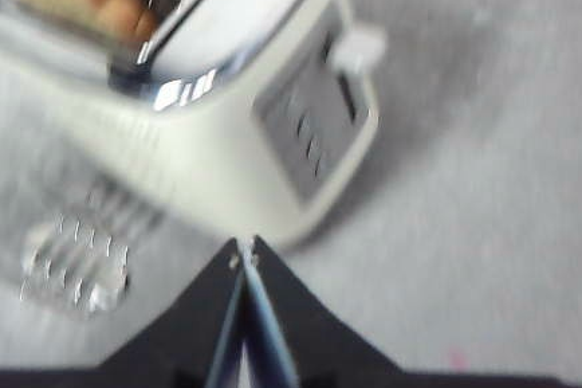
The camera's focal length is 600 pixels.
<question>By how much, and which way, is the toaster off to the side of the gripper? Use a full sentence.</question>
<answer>Measured sideways from the fingers, the position of the toaster is 0.5 cm left.</answer>
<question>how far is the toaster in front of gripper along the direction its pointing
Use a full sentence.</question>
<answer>The axial distance from the jaws to the toaster is 18.4 cm.</answer>
